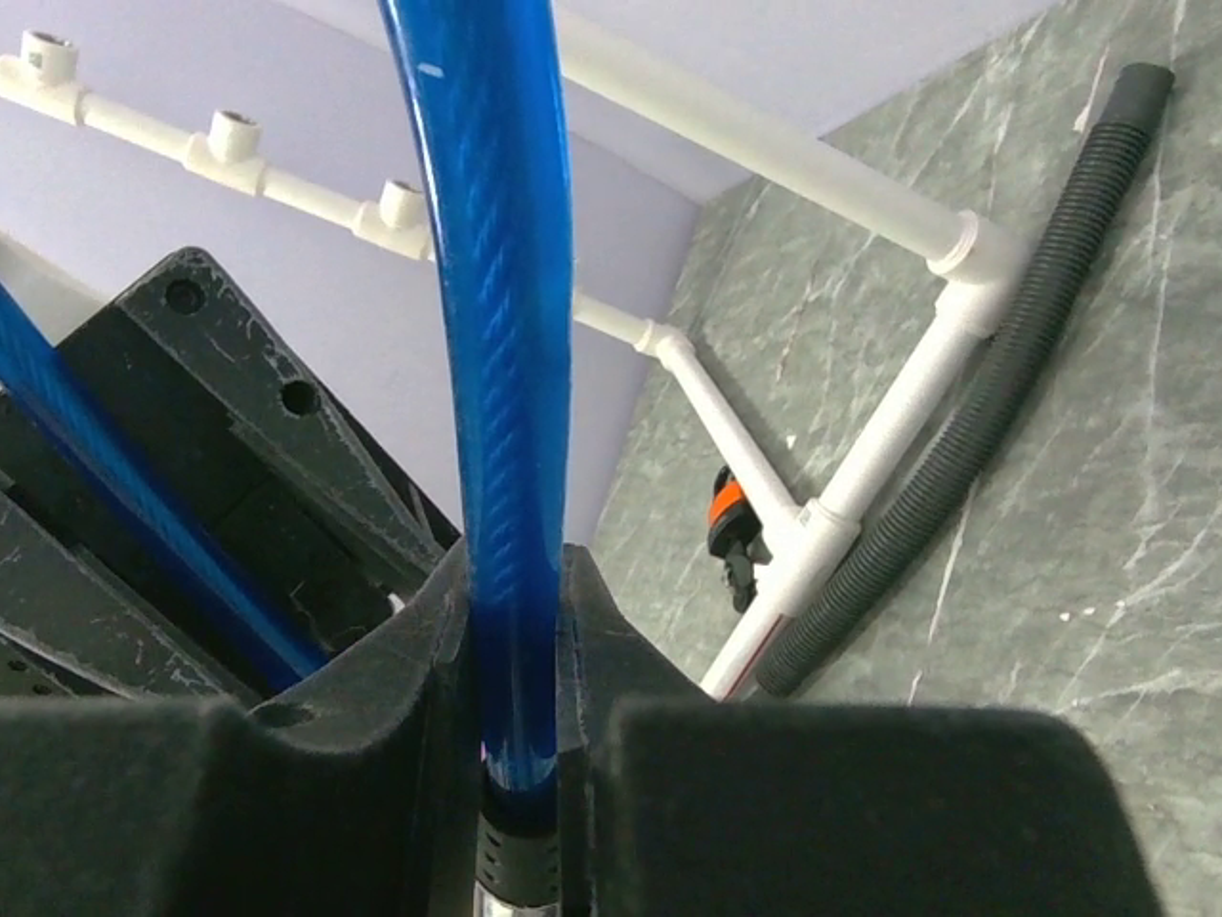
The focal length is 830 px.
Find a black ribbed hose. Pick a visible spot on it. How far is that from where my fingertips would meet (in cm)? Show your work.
Where the fingertips would meet: pixel (524, 559), depth ≈ 14.9 cm
Black ribbed hose: pixel (894, 543), depth ≈ 42.7 cm
Ahead = object depth − fingertip depth = 42.7 − 14.9 = 27.8 cm
Right of the fingertips ≈ 18.0 cm
Down from the fingertips ≈ 2.7 cm
Straight-line distance = √(ahead² + right² + down²) = √(27.8² + 18.0² + 2.7²) = 33.2 cm
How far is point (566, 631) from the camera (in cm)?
9.9
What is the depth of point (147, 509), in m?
0.171
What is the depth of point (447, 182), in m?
0.075
